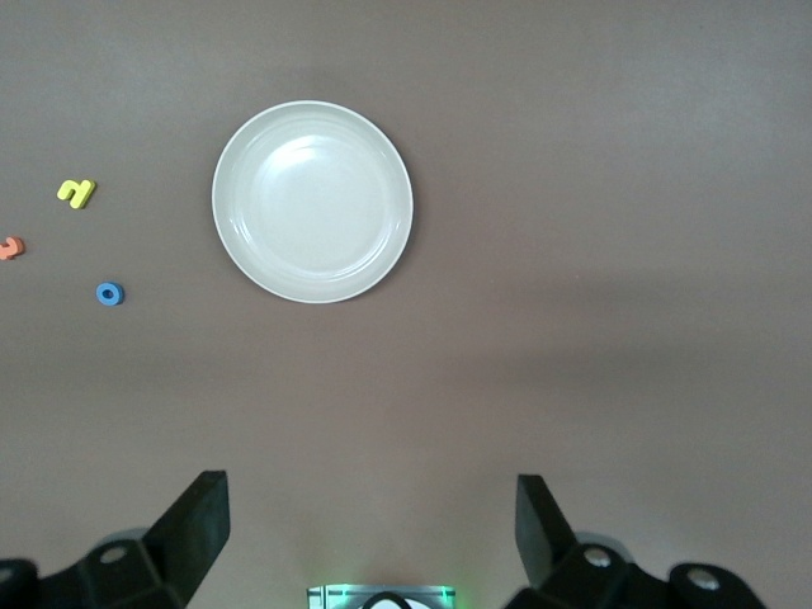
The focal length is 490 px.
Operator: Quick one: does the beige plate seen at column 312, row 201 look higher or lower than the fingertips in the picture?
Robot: Higher
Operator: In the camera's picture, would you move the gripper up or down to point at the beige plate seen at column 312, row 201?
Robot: Up
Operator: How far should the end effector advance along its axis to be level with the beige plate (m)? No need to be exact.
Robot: 0.36 m
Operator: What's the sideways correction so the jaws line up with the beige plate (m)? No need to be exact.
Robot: 0.09 m to the left
